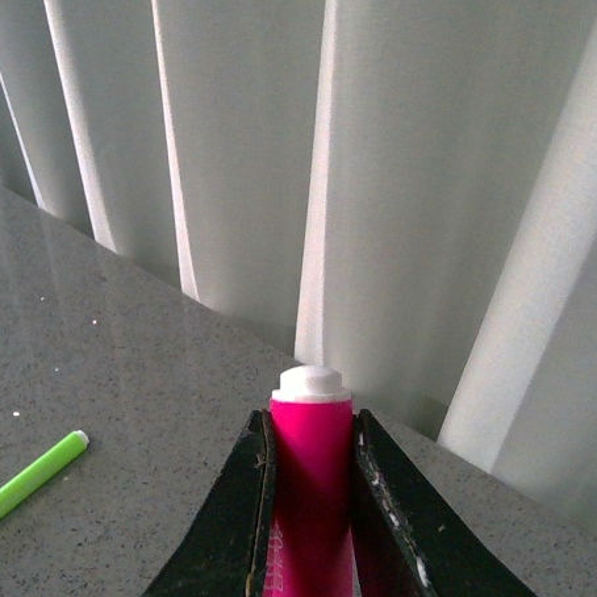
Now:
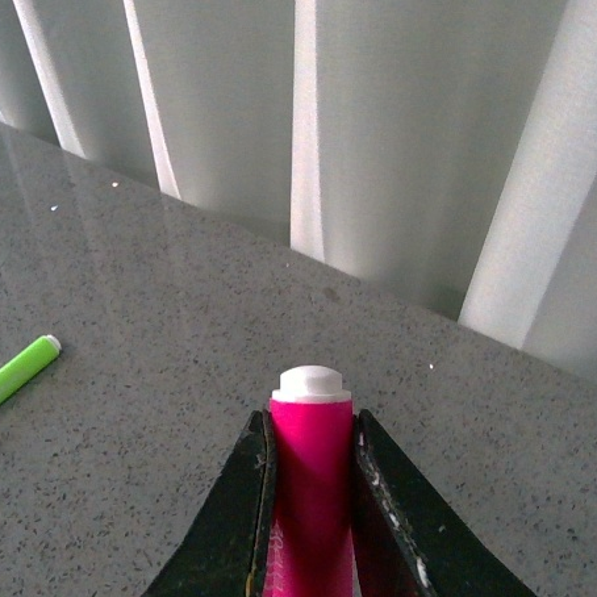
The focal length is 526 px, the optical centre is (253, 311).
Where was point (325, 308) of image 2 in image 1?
hidden
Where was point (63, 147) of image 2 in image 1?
[97, 240]
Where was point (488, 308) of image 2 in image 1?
[463, 433]
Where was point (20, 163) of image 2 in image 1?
[58, 253]
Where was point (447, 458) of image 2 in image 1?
hidden
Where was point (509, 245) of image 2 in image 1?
[479, 386]
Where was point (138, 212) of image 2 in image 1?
[161, 312]
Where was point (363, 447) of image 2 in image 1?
on the gripper
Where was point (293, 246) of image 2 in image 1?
[297, 356]
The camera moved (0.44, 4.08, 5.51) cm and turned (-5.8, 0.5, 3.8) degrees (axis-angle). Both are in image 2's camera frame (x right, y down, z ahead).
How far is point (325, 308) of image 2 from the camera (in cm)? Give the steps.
Match in image 1: hidden, so can't triangulate
Estimated depth ≈ 35.4 cm
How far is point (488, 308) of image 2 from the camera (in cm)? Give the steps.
Match in image 1: (463, 433)
Lens distortion: small
With the camera's turn undone = (463, 433) rotated by (5.8, -0.5, -3.8) degrees = (460, 364)
Shift in y = 364 - 308 = 56 px
Pixels from centre = 364 - 311 = 53 px
Depth = (focal length × move down - pixels from centre × move ahead) / shift = (526 × 4.08 - 53 × 5.51) / 56 = (2146.08 - 292.03) / 56 = 1854.05 / 56 = 33.1 cm
